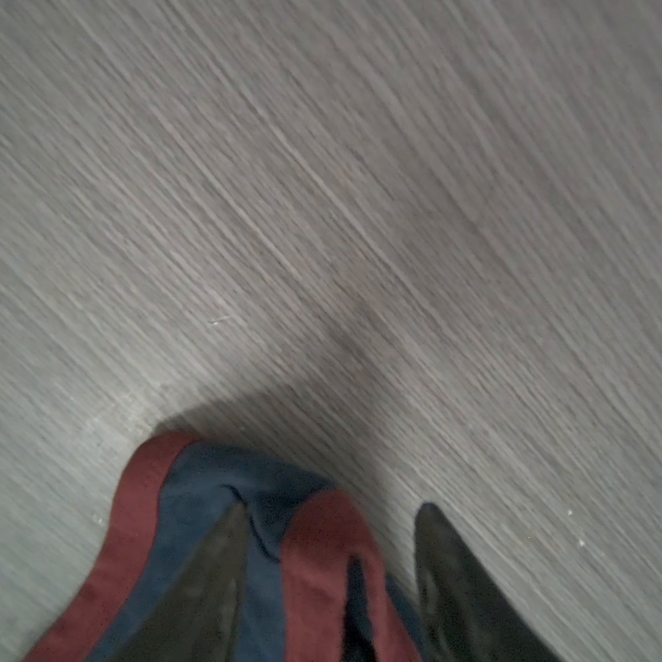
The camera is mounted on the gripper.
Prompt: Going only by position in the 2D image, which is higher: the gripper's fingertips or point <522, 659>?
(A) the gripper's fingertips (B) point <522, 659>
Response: (A)

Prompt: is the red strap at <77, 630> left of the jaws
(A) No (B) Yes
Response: (B)

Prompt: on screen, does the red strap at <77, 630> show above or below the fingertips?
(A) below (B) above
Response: (A)

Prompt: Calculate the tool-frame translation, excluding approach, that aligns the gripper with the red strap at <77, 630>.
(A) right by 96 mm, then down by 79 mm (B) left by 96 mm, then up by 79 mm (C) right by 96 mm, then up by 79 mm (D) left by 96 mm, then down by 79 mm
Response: (D)

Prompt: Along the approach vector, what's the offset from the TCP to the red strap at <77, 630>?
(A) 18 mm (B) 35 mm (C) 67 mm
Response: (A)

